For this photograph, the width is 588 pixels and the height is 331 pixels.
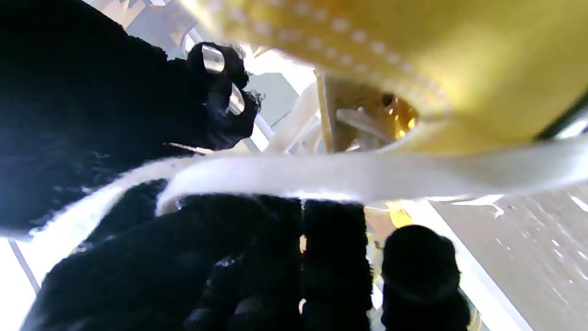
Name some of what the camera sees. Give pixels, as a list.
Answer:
- lace (367, 173)
- yellow shoe (423, 40)

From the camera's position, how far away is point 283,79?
0.590 metres

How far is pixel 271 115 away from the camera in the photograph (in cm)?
58.7

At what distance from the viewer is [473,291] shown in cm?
44.5

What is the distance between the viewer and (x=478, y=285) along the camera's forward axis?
0.438m
